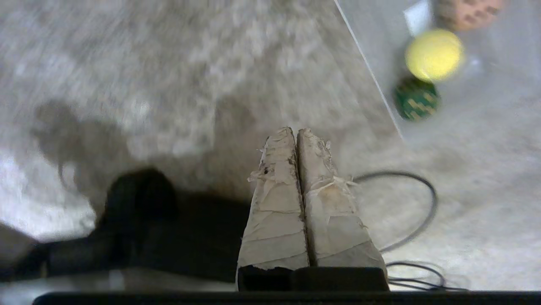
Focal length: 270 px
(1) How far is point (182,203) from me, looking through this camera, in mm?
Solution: 600 millimeters
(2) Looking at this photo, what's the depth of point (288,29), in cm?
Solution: 39.5 centimeters
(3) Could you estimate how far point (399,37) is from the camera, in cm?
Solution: 39.8 centimeters
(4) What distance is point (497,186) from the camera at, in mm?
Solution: 576 millimeters
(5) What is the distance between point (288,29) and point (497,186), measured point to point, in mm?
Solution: 548 millimeters
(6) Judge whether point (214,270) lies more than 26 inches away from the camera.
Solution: no
